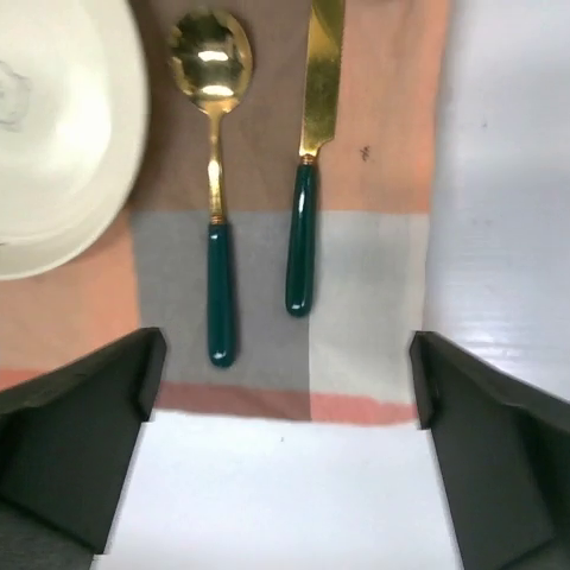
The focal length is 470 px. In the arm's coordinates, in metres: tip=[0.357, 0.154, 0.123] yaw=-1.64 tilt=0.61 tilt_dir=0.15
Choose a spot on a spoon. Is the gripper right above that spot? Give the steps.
Spoon: pixel (213, 64)
Where the gripper would land: (323, 265)
Error right in the picture ≈ -0.054 m
Error up in the picture ≈ 0.099 m
Picture right, in the arm's axes = (cos(yaw), sin(yaw)) = (cos(-1.64), sin(-1.64)) = (-0.069, -0.998)
Picture up, in the arm's axes = (-sin(yaw), cos(yaw)) = (0.998, -0.069)
Move = error right × picture right + error up × picture up = -0.054 × (-0.069, -0.998) + 0.099 × (0.998, -0.069) = (0.103, 0.047) m
Goal = tip + move = (0.357, 0.154) + (0.103, 0.047) = (0.460, 0.201) m
Distance to move = √(0.103² + 0.047²) = 0.113 m
Lined up (within 0.02 m)? 0.113 ≥ 0.02, so no
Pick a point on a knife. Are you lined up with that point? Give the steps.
Knife: pixel (325, 18)
Where the gripper would land: (323, 265)
Error right in the picture ≈ 0.000 m
Error up in the picture ≈ 0.117 m
Picture right, in the arm's axes = (cos(yaw), sin(yaw)) = (cos(-1.64), sin(-1.64)) = (-0.069, -0.998)
Picture up, in the arm's axes = (-sin(yaw), cos(yaw)) = (0.998, -0.069)
Move = error right × picture right + error up × picture up = 0.000 × (-0.069, -0.998) + 0.117 × (0.998, -0.069) = (0.117, -0.008) m
Goal = tip + move = (0.357, 0.154) + (0.117, -0.008) = (0.474, 0.146) m
Distance to move = √(0.117² + (-0.008)²) = 0.117 m
Lined up (within 0.02 m)? 0.117 ≥ 0.02, so no
